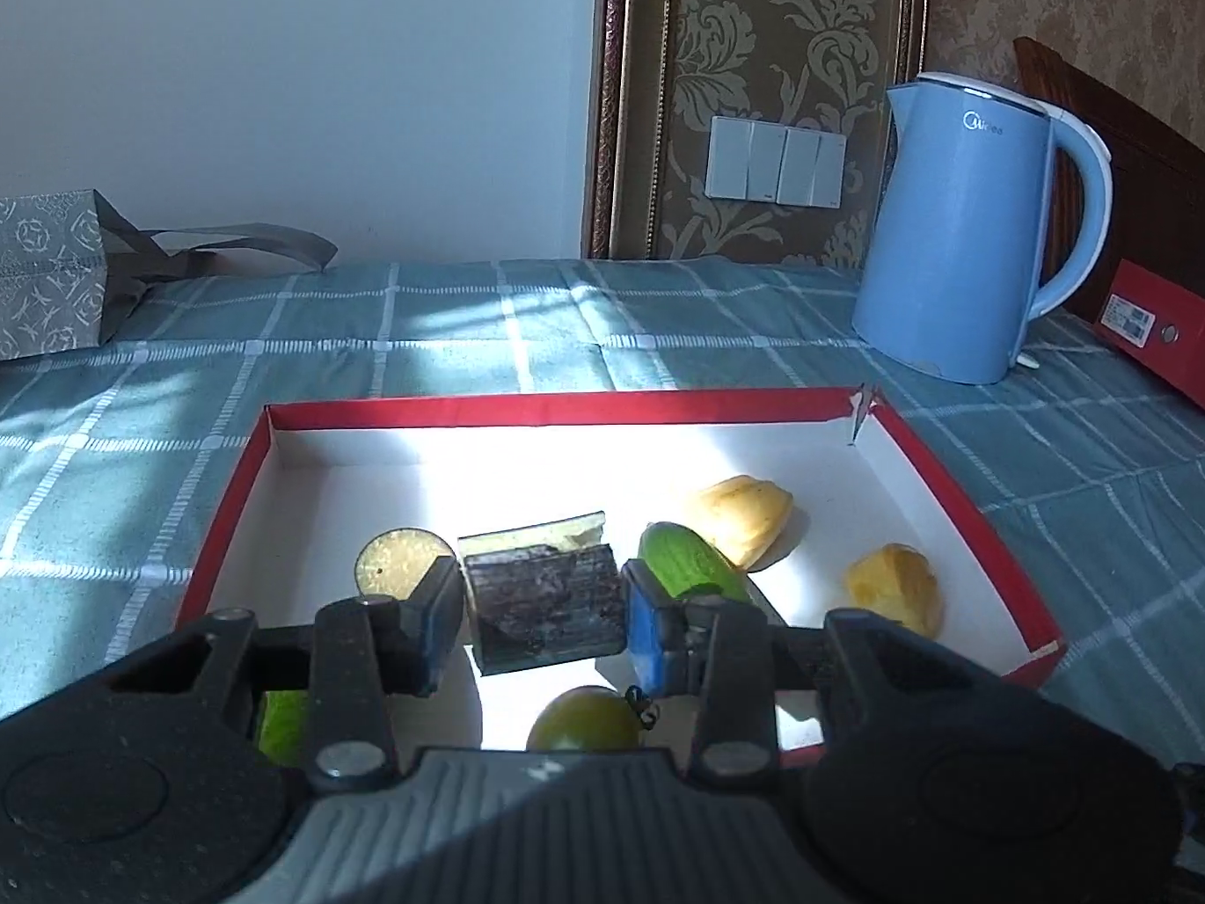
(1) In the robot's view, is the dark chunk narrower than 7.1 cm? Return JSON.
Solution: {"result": true}
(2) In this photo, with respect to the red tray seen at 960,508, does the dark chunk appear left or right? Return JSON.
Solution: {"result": "left"}
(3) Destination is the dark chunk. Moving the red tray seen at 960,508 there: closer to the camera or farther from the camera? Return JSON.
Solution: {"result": "closer"}
